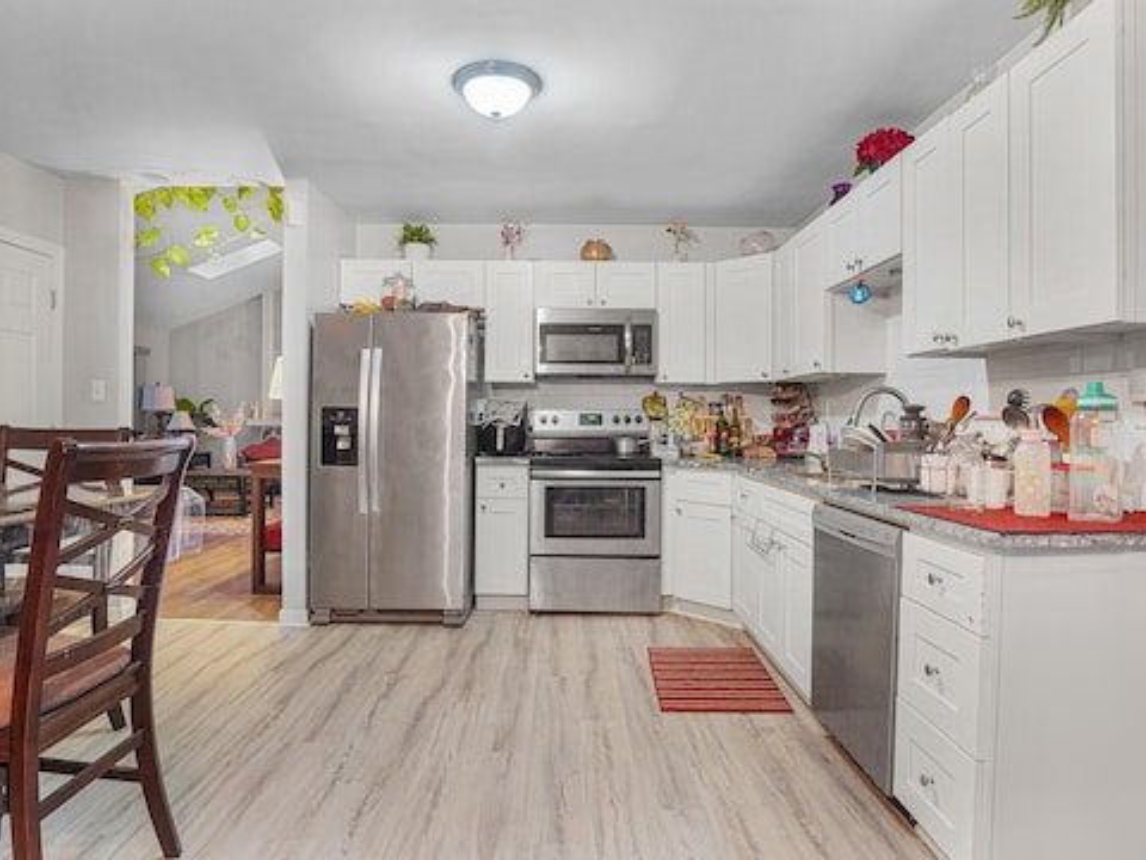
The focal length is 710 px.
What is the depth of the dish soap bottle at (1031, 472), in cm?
182.6
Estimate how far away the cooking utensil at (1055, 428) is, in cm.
202.9
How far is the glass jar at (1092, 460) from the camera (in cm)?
177.1
